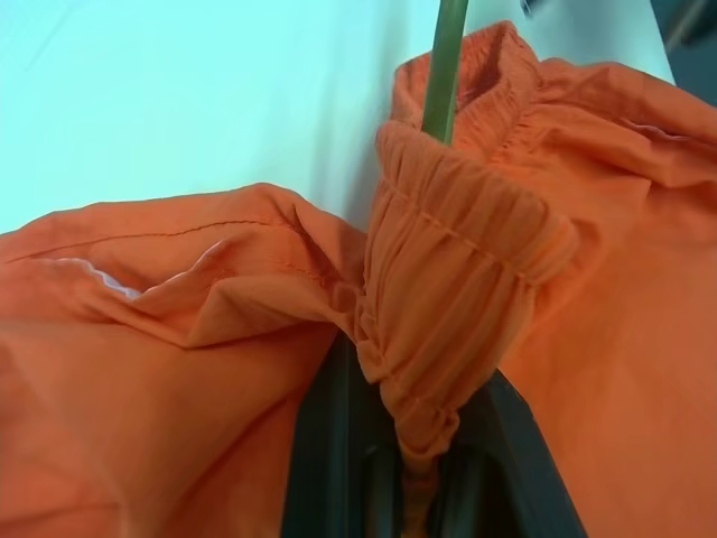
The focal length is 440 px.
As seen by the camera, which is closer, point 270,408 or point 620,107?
point 270,408

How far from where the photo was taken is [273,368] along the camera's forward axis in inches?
3.22

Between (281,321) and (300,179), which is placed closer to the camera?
(281,321)

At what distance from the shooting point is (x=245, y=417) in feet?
0.258

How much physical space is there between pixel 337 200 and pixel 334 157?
0.074ft

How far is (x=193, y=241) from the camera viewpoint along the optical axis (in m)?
0.096

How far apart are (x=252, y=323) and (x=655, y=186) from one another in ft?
0.427

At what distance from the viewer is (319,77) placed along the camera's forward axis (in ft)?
0.702

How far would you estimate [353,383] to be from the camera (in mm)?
62

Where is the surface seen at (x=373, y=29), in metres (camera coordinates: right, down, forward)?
(0.008, -0.128, 0.230)

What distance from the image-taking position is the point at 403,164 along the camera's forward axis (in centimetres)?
6.5

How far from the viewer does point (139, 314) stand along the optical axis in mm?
90

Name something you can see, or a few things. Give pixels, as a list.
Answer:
- green wire (443, 56)

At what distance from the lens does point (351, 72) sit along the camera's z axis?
8.53 inches

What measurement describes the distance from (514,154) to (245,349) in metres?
0.092

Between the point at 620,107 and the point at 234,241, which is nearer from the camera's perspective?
the point at 234,241

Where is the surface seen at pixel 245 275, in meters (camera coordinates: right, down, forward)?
(-0.023, 0.001, 0.089)
